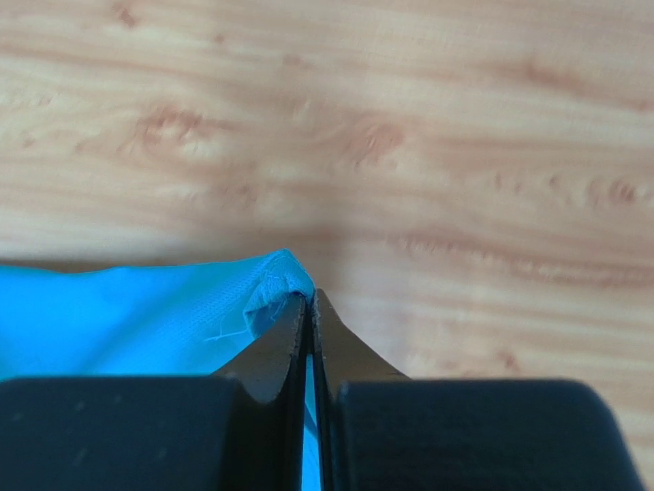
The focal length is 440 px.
Find the distance between the surface at (x=362, y=192) and the camera. In meters, please. Answer in JSON. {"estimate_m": 0.26}
dist the surface at (x=501, y=136) to the surface at (x=204, y=154)? In meters, please. Answer in JSON. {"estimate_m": 0.18}
The surface at (x=69, y=107): less than 0.2 m from camera? Answer in JSON. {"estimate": false}
From the camera, how far is the surface at (x=126, y=326)? In meters, please. Answer in JSON. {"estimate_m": 0.26}
camera to the surface at (x=204, y=154) distance pls
In meters, please. Answer in JSON. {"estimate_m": 0.26}
Along the viewing direction, how far away is the surface at (x=501, y=136)? In meters, please. Answer in JSON. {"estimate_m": 0.26}
Can you tell how far the surface at (x=308, y=67) is from the camera? In meters, please. Answer in JSON. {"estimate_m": 0.26}
At what distance from the camera does the surface at (x=533, y=52) appear? In meters, please. Answer in JSON. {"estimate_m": 0.26}
